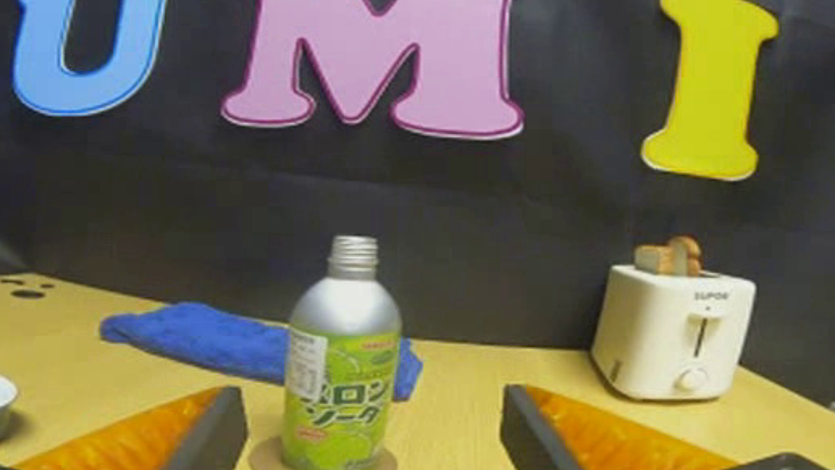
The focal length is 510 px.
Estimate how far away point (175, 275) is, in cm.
68.7
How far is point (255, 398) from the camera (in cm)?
41.5
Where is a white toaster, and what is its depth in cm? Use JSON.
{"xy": [675, 317], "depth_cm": 39.8}
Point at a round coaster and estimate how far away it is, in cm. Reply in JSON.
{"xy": [267, 457], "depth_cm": 31.0}
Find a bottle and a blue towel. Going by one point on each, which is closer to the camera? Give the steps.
Bottle: pixel (346, 317), depth ≈ 27.6 cm
Blue towel: pixel (188, 333), depth ≈ 51.9 cm
Compare the depths: 27.6 < 51.9
Closer to the camera: bottle
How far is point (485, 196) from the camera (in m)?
0.603
